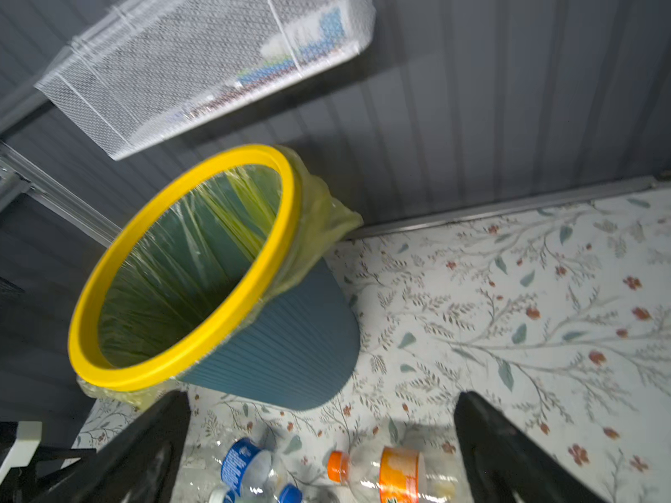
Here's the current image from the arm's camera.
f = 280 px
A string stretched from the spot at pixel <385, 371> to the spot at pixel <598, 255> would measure 333 millimetres.
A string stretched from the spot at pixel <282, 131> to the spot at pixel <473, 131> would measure 301 millimetres.
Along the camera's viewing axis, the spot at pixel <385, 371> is 432 millimetres out.
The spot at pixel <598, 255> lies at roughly 408 millimetres from the camera.
